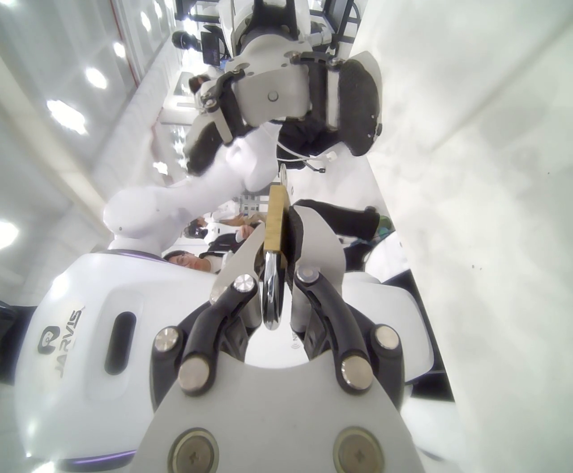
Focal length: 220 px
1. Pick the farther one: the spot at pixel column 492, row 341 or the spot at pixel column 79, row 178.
I think the spot at pixel column 79, row 178.
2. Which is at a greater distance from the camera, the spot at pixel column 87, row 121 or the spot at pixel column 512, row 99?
It would be the spot at pixel column 87, row 121.
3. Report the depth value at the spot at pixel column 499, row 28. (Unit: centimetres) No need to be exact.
15 cm from the camera.
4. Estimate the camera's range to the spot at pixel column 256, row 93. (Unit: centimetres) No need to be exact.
Roughly 16 cm from the viewpoint.
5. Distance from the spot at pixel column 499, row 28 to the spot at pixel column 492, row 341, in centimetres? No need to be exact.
Looks like 25 cm.
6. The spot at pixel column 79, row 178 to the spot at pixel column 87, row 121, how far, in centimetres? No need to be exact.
They're about 92 cm apart.
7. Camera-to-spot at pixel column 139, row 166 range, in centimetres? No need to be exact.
I'd estimate 393 cm.
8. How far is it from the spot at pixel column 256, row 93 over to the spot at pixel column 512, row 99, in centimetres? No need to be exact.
20 cm
